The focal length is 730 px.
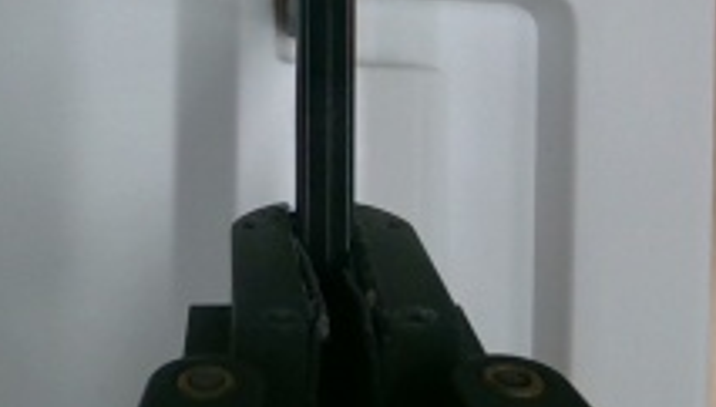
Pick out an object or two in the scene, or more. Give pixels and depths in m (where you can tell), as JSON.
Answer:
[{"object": "upright handle", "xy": [321, 42], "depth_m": 0.091}, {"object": "white lid", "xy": [15, 79]}]

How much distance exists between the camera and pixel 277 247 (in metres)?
0.093

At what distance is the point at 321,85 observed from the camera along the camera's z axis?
92 millimetres

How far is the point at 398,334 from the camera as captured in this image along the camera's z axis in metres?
0.077

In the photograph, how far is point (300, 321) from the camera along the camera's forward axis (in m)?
0.078

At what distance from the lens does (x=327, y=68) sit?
92 mm

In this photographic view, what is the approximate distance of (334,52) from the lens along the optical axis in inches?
3.62

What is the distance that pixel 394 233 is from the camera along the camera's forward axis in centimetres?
9.8
